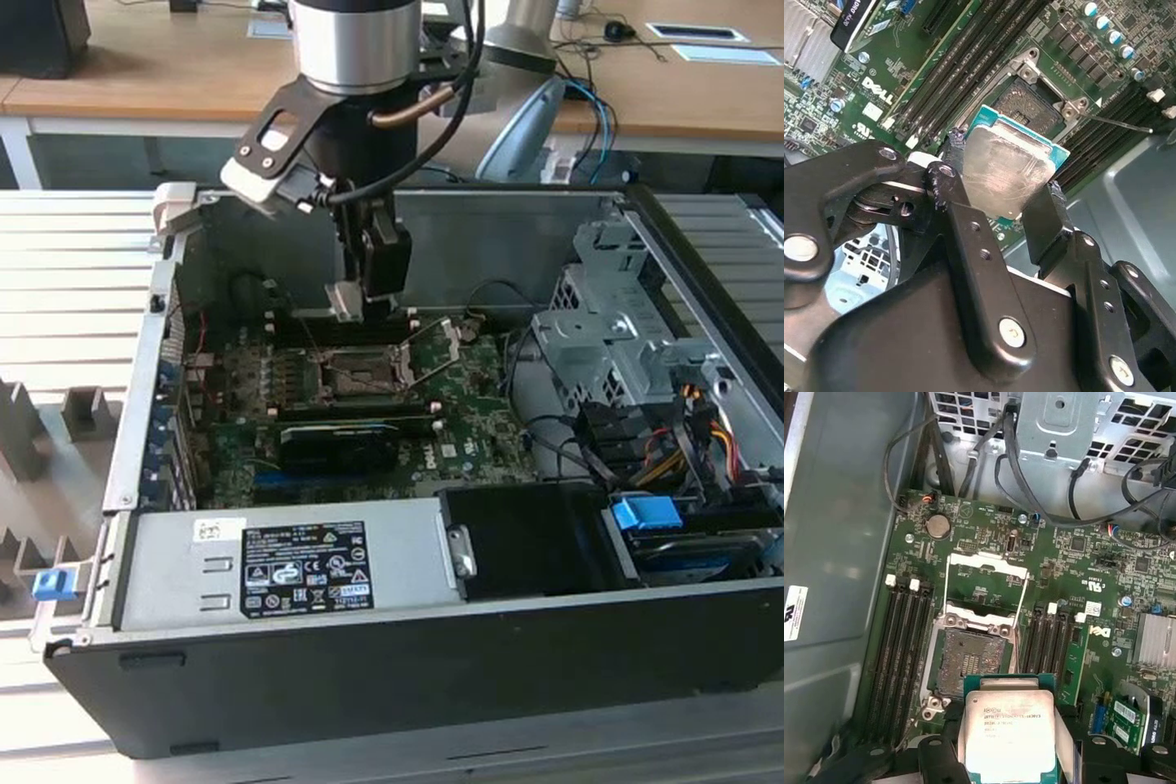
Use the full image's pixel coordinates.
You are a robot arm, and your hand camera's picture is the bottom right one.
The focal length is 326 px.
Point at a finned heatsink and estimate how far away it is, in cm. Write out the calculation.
Location: (1166, 641)
Edge pixels: (1161, 668), (1169, 618)
Apparent size = sqrt((1169 - 1161)^2 + (668 - 618)^2) = 51 px
Physical size: about 4.2 cm
Depth = focal length * physical size / apparent size = 326 * 4.2 / 51 = 26.8 cm
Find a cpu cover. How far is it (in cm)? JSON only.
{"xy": [987, 562], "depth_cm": 28.2}
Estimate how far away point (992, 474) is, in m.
0.304
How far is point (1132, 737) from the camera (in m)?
0.210
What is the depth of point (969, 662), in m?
0.274
